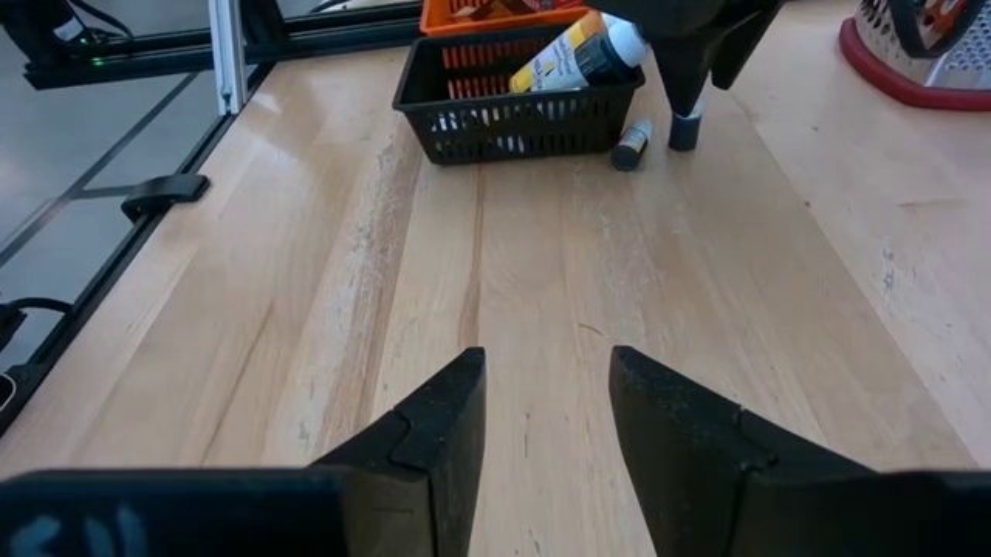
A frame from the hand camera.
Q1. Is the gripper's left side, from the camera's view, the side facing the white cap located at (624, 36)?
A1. no

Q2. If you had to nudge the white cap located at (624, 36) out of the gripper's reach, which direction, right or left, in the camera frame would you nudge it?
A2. right

